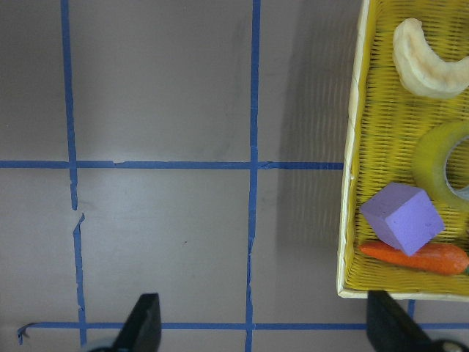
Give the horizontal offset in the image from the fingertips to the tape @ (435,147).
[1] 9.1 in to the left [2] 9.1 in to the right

[2] 9.1 in to the right

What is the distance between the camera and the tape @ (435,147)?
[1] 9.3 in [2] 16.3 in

[2] 16.3 in

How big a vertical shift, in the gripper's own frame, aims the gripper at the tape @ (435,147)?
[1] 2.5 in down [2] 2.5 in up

[2] 2.5 in up

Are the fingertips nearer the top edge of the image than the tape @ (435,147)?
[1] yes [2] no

[2] no

